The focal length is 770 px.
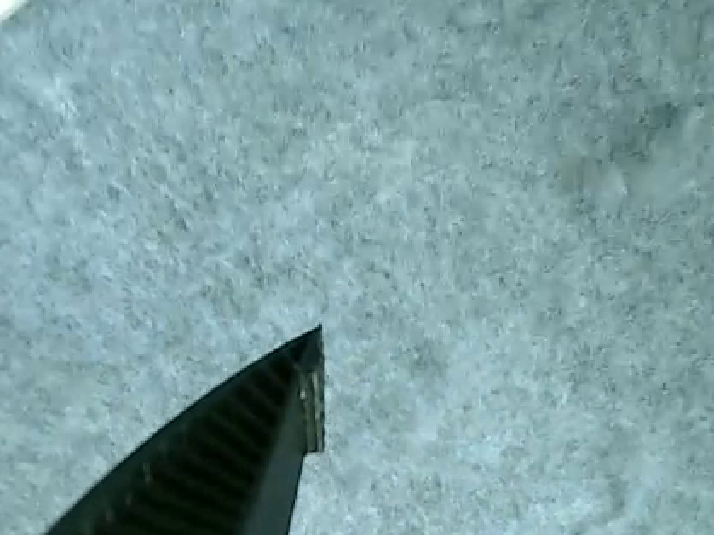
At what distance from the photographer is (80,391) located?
0.198 meters

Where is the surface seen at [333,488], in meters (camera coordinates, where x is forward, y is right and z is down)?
(0.217, -0.007, 0.062)

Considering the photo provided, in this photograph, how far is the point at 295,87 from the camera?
17.6 centimetres

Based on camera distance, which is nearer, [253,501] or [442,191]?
[253,501]

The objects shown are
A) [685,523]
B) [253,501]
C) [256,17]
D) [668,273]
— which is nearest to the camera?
[253,501]

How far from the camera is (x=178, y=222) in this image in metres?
0.185

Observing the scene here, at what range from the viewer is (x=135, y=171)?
7.09 inches

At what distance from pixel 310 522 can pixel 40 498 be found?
73mm

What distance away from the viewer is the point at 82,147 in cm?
17.7

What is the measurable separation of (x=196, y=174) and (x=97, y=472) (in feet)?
0.284

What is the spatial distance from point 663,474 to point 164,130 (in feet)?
0.566

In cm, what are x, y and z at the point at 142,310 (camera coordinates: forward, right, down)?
(19.2, -5.3, 1.1)

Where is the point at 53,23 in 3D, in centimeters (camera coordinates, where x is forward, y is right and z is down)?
(16.6, -6.5, -5.3)

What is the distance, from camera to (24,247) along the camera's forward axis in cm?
18.3

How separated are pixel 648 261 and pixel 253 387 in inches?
5.06

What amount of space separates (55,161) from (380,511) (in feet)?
0.423

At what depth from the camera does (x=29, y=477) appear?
0.206 meters

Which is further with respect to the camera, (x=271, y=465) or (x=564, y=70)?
(x=564, y=70)

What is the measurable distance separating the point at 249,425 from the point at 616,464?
0.502 feet

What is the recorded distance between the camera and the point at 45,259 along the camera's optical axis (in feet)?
0.607

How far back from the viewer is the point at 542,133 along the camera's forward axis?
0.187 m

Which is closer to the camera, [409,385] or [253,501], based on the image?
[253,501]

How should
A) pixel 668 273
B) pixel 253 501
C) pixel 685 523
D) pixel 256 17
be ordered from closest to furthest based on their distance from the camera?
1. pixel 253 501
2. pixel 256 17
3. pixel 668 273
4. pixel 685 523
